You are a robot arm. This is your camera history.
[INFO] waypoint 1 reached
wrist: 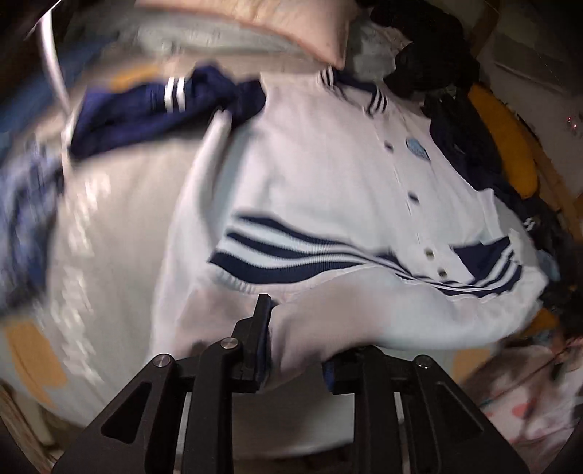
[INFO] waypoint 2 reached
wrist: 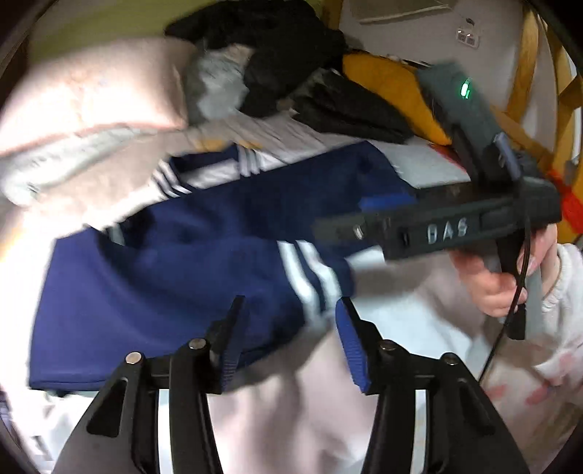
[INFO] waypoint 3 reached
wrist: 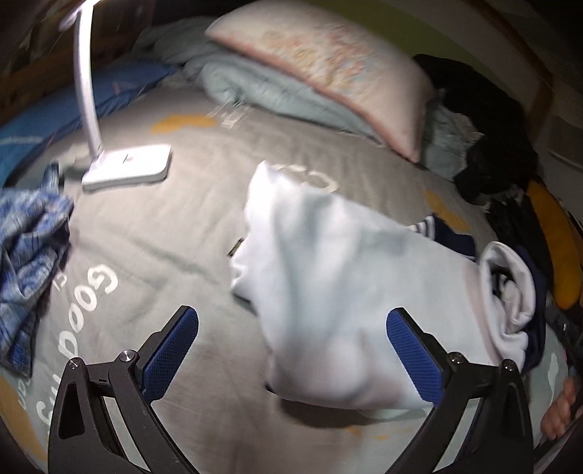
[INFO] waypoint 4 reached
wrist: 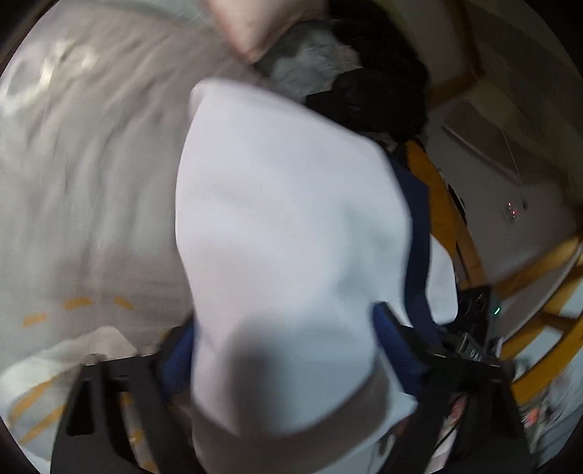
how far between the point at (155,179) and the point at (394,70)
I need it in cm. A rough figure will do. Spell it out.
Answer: Sixty-eight centimetres
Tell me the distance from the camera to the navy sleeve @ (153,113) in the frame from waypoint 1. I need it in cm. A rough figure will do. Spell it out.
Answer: Twenty-four centimetres
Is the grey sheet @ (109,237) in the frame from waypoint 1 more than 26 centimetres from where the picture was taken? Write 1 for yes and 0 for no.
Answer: 0
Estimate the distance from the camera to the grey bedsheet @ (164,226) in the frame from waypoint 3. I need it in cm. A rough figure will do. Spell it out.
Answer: Twenty centimetres
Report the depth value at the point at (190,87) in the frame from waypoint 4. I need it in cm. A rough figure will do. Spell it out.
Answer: Twenty centimetres
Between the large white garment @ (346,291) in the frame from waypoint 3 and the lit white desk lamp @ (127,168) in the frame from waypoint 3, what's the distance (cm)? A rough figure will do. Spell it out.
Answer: Twenty-nine centimetres
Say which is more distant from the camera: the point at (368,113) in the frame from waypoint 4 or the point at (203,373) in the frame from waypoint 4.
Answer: The point at (368,113) in the frame from waypoint 4
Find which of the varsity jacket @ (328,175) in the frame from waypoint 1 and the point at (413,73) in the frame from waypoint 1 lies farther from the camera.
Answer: The point at (413,73) in the frame from waypoint 1
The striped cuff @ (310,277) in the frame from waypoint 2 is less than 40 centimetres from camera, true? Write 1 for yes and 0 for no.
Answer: 1
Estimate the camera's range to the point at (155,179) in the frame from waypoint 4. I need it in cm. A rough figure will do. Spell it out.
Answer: Thirteen centimetres
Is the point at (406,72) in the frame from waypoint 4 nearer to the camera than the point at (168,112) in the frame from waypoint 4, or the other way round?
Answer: The point at (168,112) in the frame from waypoint 4
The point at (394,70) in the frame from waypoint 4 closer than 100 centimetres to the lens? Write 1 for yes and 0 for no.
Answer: 1
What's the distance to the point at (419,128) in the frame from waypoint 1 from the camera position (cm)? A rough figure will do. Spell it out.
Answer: Forty-three centimetres
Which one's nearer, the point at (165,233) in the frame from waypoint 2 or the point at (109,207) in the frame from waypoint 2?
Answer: The point at (165,233) in the frame from waypoint 2
